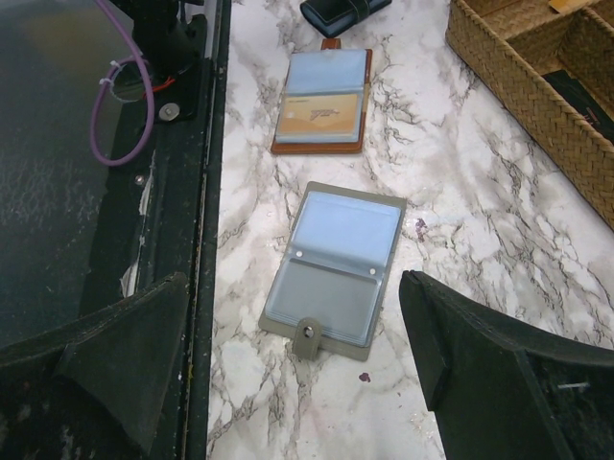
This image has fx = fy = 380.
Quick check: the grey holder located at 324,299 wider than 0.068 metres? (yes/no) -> Yes
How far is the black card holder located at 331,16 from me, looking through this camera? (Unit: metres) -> 0.481
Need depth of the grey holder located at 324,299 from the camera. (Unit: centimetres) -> 34.0
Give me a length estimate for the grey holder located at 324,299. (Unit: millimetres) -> 171
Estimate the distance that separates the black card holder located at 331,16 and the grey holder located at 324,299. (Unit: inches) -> 14.5
